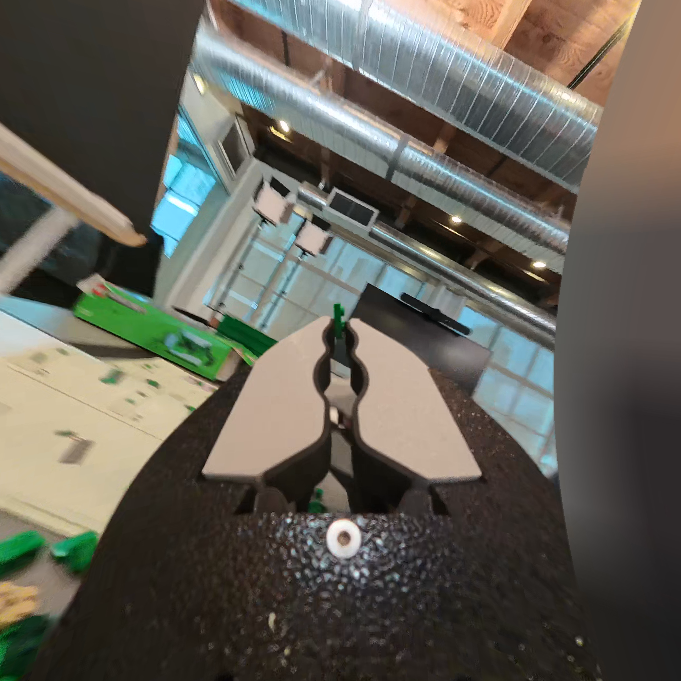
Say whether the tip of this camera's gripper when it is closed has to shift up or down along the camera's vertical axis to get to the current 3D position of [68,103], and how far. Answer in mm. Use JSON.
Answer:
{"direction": "up", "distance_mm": 209}

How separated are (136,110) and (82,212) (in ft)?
0.49

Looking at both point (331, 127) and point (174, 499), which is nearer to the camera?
point (174, 499)

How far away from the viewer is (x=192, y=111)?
296.7 centimetres

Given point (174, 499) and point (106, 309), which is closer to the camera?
point (174, 499)

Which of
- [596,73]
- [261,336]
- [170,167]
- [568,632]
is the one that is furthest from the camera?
[170,167]

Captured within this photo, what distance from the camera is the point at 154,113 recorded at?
1.231 ft

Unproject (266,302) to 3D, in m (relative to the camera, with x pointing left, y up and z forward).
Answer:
(1.195, 0.607, 4.595)

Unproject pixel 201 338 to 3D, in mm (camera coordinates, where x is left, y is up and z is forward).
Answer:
(266, 4, 546)

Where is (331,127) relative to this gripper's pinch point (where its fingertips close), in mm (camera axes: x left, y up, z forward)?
(86, 1927, 2457)

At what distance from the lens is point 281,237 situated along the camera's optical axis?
4685 mm

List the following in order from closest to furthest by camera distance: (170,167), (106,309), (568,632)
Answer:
(568,632), (106,309), (170,167)

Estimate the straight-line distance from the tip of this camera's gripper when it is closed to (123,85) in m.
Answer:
0.41

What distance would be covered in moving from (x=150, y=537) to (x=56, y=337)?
0.46 meters

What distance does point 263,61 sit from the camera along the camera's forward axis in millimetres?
2490

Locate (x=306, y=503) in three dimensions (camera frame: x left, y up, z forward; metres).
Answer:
(0.033, -0.156, 0.274)

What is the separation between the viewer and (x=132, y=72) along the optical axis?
12.83 inches

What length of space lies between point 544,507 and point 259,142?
17.378 feet

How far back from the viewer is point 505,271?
4.27m

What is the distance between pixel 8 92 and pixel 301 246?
2.20 metres

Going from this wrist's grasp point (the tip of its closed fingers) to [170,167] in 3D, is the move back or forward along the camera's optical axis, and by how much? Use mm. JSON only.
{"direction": "forward", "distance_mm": 4340}

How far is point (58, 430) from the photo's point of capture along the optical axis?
20.2 centimetres

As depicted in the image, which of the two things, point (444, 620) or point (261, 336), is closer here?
point (444, 620)

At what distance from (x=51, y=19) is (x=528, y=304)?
465.2cm

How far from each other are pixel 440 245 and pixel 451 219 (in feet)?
2.19

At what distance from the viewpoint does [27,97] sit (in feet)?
0.75

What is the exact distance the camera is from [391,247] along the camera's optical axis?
4.04 metres
